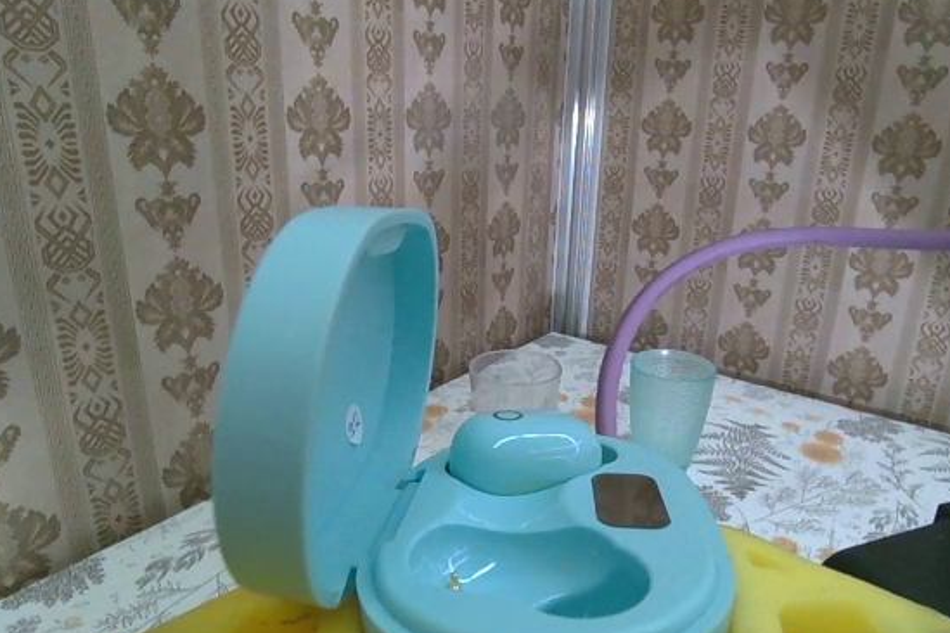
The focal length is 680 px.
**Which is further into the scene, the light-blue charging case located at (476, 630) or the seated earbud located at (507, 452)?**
the seated earbud

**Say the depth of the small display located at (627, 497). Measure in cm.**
about 8.1 centimeters

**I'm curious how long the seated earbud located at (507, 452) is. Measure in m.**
about 0.020 meters

